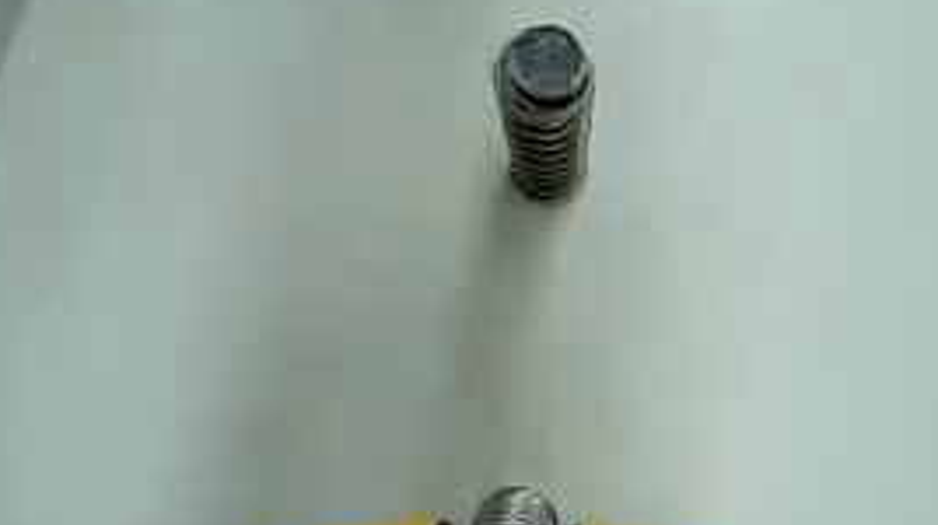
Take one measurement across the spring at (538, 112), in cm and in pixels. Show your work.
Actual size ≈ 1.4 cm
Endpoints: (502, 112), (589, 112)
Size in the image = 589 - 502 = 87 px
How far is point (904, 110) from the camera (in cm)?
16.2
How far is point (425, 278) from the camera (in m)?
0.160
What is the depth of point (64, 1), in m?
0.188
